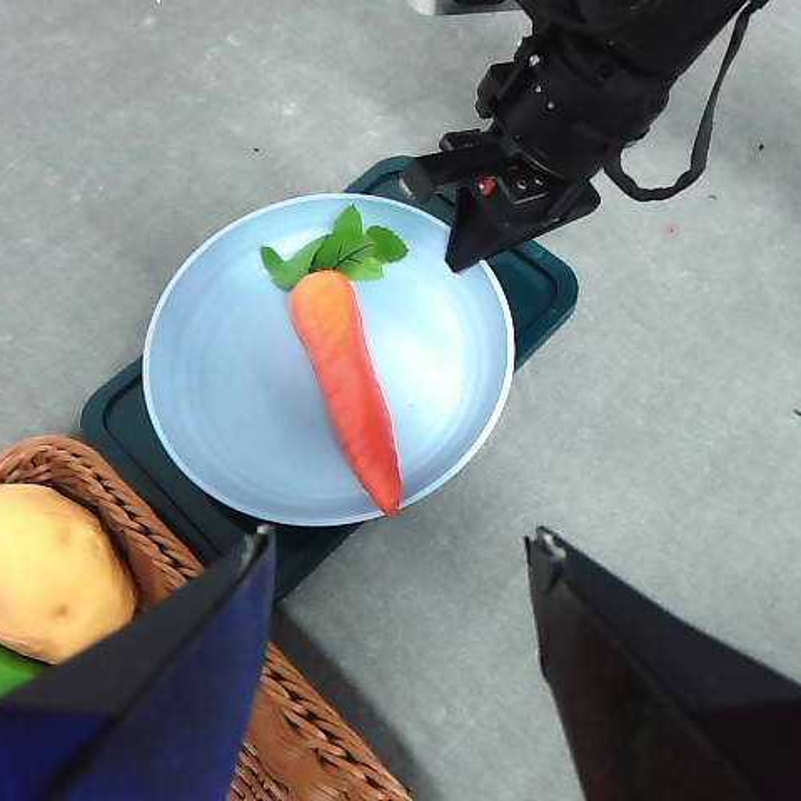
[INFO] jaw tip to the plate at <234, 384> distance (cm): 32.2
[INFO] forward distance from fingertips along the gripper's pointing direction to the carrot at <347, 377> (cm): 26.8
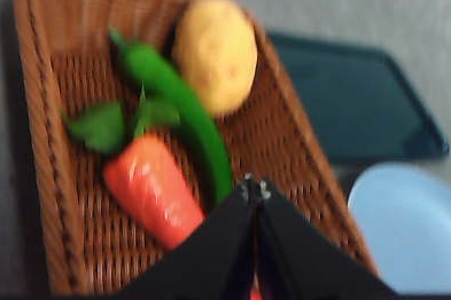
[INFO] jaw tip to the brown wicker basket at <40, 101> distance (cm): 20.0
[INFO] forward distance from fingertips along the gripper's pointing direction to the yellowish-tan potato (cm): 25.5
